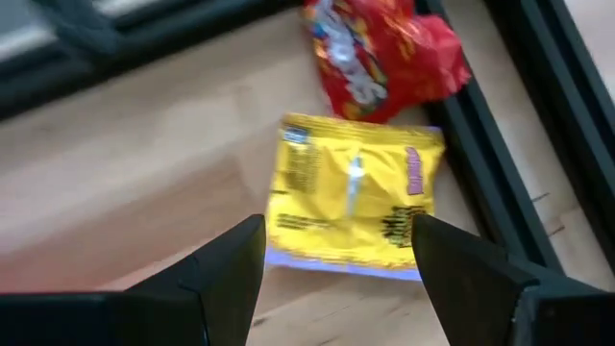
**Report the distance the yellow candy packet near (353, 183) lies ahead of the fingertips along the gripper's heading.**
4 centimetres.

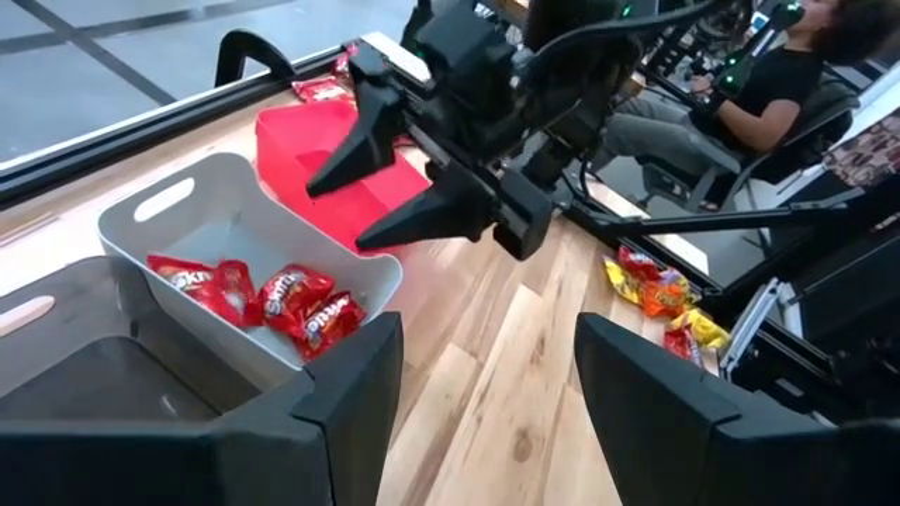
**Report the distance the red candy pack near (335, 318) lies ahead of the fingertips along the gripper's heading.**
25 centimetres.

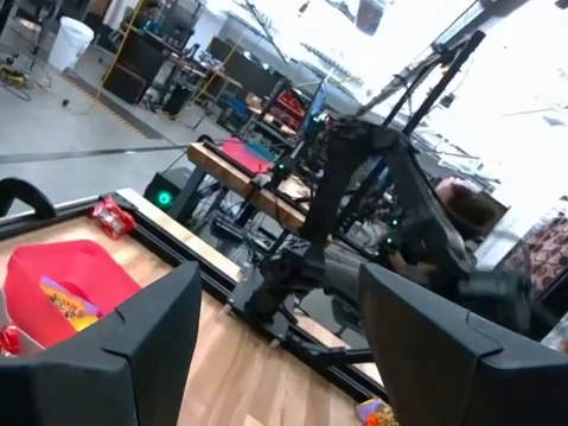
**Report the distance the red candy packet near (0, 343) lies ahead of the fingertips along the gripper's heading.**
18 centimetres.

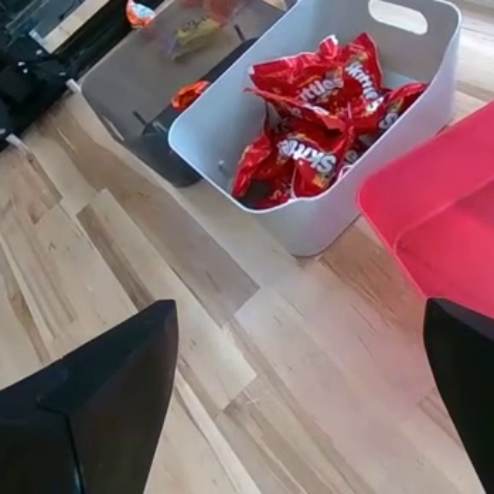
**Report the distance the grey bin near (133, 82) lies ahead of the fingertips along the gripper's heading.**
41 centimetres.

